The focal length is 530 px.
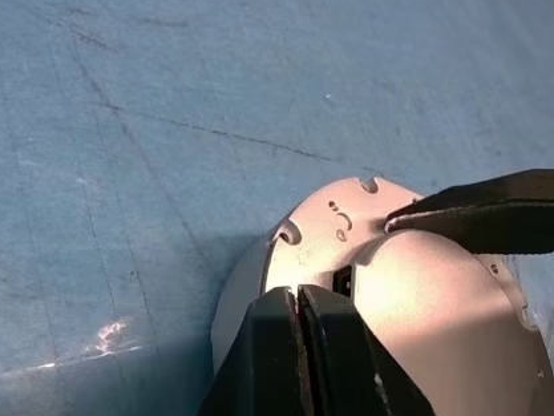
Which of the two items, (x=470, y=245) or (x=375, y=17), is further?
(x=375, y=17)

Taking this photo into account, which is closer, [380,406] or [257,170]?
[380,406]

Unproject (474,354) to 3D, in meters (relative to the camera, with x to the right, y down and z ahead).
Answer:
(0.048, 0.036, 0.127)

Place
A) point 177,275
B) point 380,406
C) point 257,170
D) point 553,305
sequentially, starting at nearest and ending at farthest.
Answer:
1. point 380,406
2. point 177,275
3. point 257,170
4. point 553,305

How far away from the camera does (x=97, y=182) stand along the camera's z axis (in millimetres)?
150

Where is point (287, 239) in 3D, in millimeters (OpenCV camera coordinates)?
(3, 8, 129)

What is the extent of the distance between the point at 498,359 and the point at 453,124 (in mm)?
184

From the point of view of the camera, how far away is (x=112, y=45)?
17.8cm

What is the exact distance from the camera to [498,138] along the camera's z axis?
31.4cm

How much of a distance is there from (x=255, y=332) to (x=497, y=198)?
0.086 m

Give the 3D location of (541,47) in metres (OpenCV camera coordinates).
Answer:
(0.211, -0.129, 0.430)

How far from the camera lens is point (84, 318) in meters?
0.130

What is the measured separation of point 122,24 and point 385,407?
16.6cm

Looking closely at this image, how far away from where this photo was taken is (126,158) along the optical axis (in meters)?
0.160

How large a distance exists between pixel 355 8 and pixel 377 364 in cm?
25.4

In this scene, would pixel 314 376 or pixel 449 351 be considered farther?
pixel 449 351

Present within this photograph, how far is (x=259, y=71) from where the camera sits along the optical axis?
217 millimetres

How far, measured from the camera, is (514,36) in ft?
1.331

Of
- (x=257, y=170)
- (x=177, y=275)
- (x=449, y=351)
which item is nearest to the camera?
(x=449, y=351)

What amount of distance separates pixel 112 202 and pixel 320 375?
100 mm

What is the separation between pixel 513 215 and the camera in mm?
141

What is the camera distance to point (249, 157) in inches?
7.50
